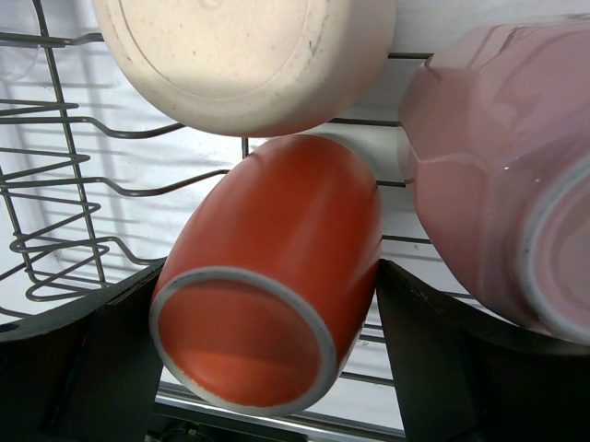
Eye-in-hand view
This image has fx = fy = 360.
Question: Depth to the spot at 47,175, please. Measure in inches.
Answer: About 10.0 in

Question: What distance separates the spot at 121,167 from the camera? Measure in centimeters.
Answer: About 24.0 cm

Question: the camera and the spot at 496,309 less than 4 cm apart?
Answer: Nope

